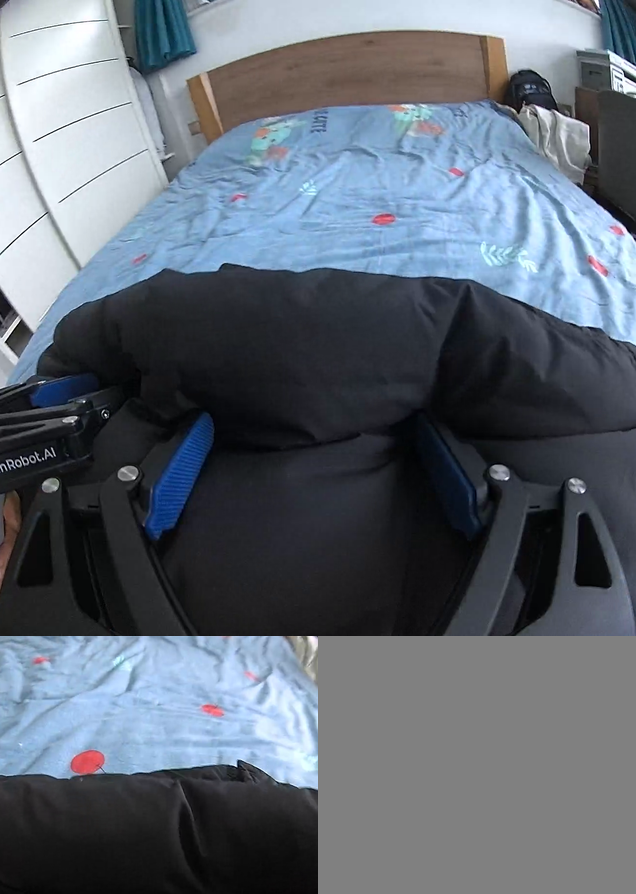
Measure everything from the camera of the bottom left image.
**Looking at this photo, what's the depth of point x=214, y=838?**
84 millimetres

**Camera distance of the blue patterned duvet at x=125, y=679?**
528 millimetres

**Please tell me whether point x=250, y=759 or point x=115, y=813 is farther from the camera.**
point x=250, y=759

